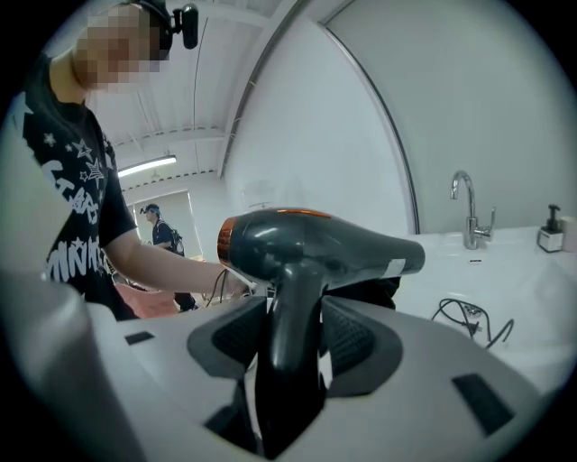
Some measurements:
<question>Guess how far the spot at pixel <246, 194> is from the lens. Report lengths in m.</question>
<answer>About 0.982 meters</answer>
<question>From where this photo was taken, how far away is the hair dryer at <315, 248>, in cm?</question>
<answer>About 10.0 centimeters</answer>
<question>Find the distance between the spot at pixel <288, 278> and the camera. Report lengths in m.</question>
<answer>About 0.096 meters</answer>
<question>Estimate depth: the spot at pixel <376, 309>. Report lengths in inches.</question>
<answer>About 2.7 inches</answer>
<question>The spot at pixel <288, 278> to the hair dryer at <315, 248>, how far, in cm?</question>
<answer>About 3.0 centimeters</answer>
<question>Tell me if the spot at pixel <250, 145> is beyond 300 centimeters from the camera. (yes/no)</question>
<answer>No</answer>
